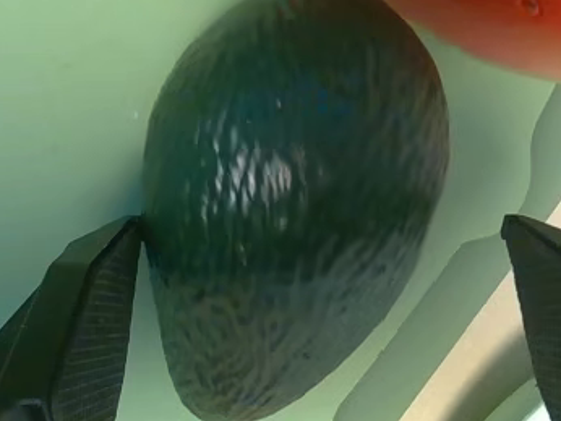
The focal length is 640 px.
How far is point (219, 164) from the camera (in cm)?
10.9
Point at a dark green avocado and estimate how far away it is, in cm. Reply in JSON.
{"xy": [295, 169], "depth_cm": 10.7}
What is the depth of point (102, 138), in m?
0.138
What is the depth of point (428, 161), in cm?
12.3
